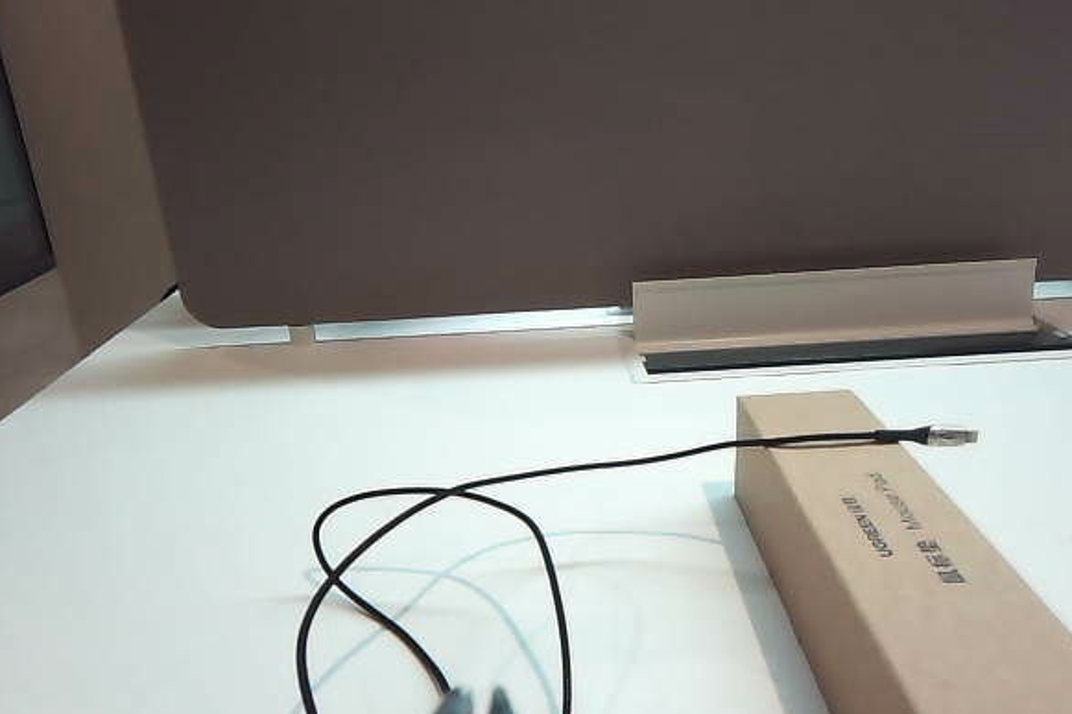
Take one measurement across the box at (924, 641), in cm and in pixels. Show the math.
Real size ≈ 8.8 cm
Opposite edges: (821, 687), (1034, 594)
Size in the image = √((1034 − 821)² + (687 − 594)²) = 232 px
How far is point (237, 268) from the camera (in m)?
0.778
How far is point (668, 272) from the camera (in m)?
0.795
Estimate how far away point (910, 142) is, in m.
0.751
